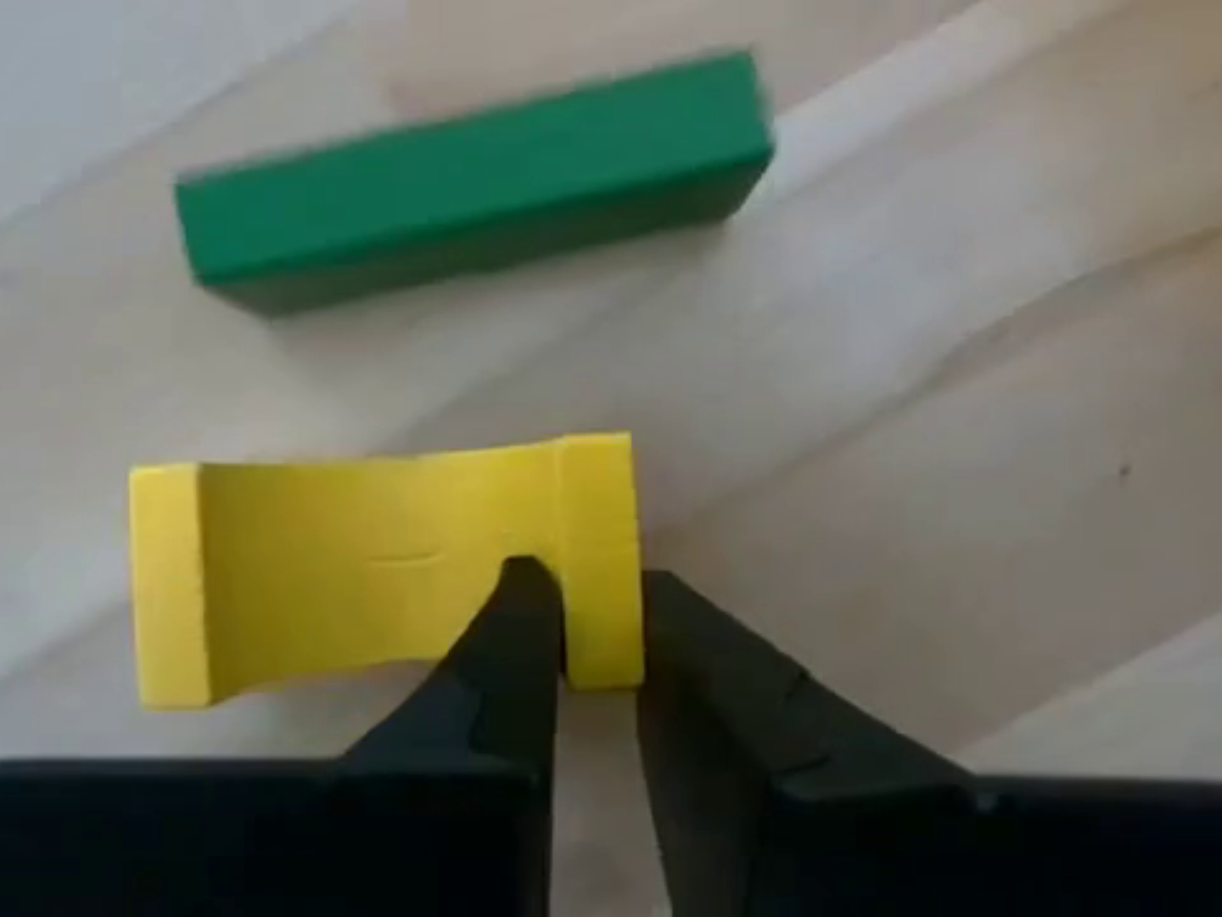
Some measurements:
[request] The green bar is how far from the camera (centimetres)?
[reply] Looks like 9.9 cm.
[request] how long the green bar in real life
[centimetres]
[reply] I'd put the green bar at 7.1 cm.
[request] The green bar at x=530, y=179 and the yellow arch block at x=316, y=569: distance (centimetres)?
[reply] I get 5.6 cm.
